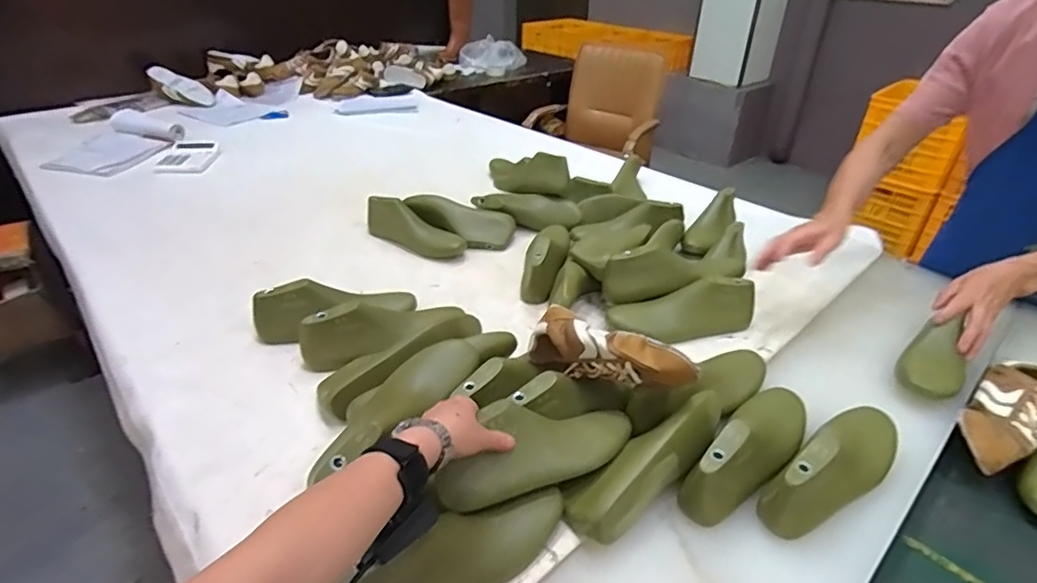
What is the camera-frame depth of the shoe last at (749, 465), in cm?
66.6
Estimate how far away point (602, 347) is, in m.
0.667
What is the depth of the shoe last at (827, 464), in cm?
64.6
